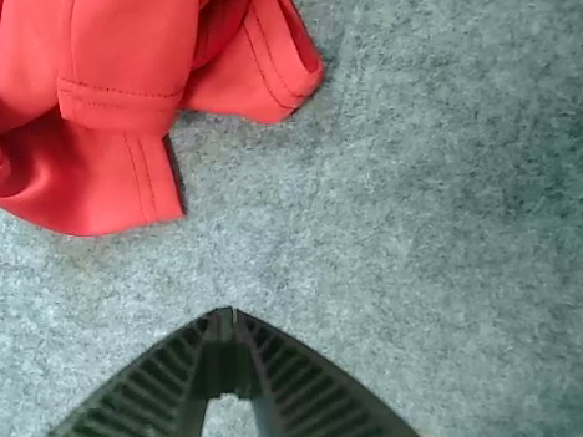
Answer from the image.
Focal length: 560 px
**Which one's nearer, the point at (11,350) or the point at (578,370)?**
point at (578,370)

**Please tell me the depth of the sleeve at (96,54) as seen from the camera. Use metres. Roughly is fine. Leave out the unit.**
0.21

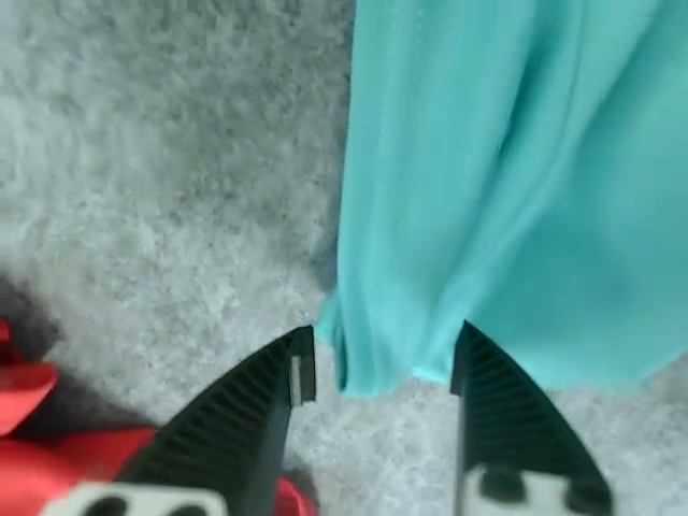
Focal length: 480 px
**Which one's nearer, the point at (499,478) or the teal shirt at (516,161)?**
point at (499,478)

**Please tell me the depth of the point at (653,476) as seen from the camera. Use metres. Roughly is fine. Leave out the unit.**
0.19

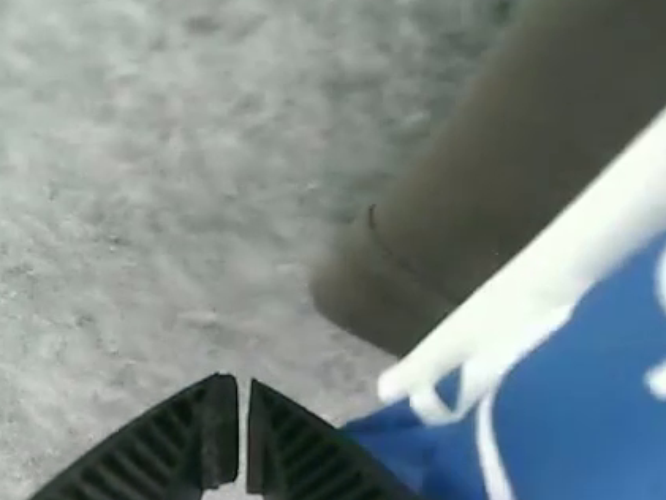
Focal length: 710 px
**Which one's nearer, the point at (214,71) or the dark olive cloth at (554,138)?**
dark olive cloth at (554,138)

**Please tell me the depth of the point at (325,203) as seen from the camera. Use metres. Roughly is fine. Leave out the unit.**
0.13

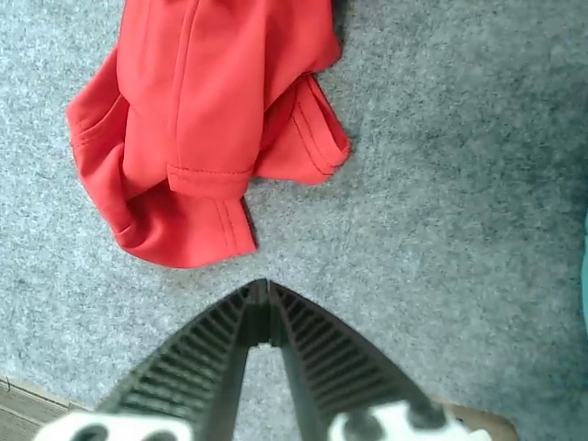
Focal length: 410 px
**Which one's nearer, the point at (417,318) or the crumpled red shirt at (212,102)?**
crumpled red shirt at (212,102)

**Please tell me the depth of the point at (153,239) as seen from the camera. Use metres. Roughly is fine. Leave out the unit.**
0.25

